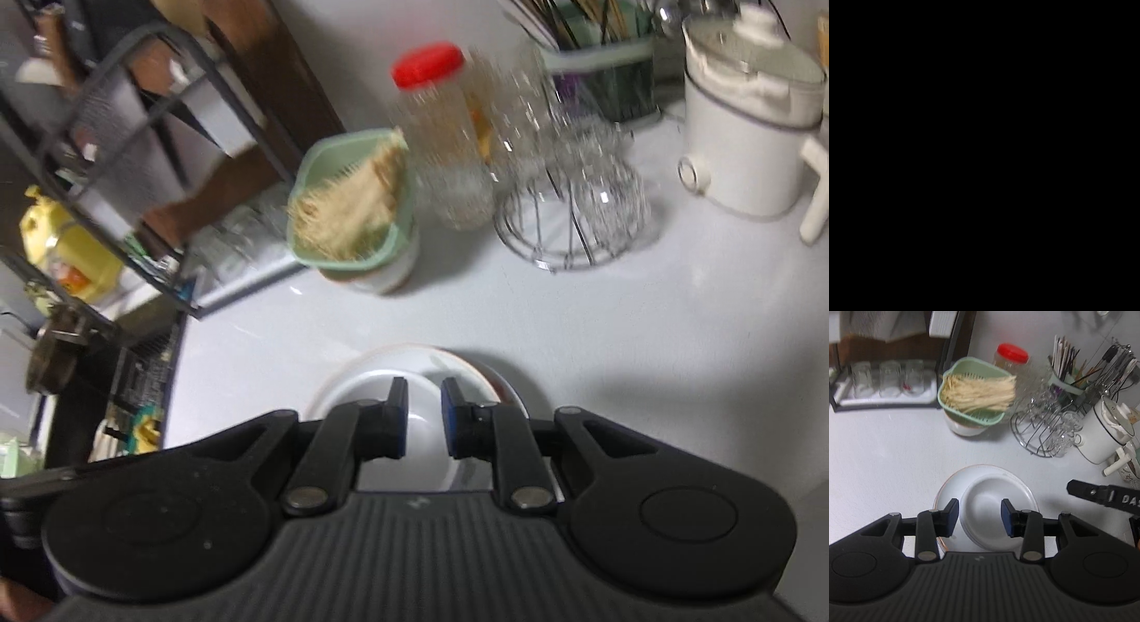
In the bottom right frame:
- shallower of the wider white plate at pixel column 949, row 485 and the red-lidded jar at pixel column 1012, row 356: the wider white plate
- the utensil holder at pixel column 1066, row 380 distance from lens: 48.9 cm
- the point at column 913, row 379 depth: 39.0 cm
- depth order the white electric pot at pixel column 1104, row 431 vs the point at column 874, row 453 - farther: the white electric pot at pixel column 1104, row 431
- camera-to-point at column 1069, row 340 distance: 43.9 cm
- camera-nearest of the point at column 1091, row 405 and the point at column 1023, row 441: the point at column 1023, row 441
